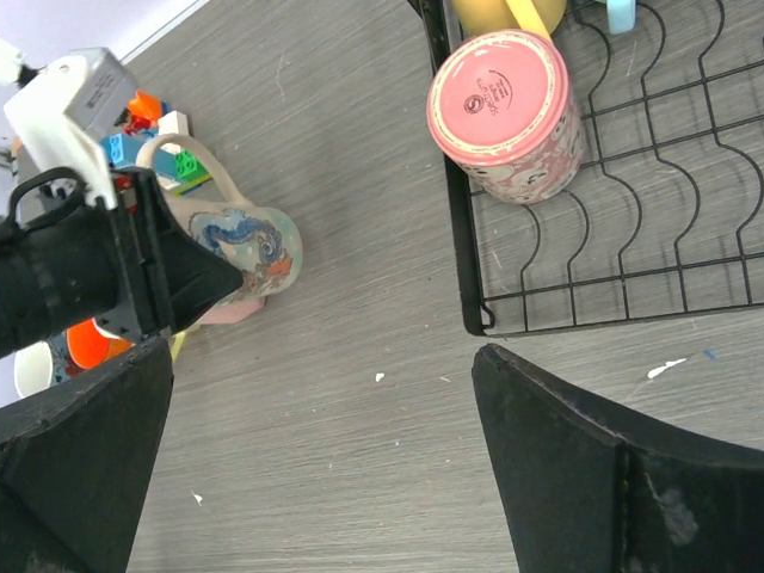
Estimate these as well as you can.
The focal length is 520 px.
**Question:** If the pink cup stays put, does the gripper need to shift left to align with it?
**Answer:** no

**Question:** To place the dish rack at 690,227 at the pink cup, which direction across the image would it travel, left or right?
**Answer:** left

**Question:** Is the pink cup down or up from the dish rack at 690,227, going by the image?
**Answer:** up

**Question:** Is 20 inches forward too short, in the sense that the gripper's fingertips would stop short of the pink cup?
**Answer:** no

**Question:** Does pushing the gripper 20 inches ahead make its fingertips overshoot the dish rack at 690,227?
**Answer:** yes

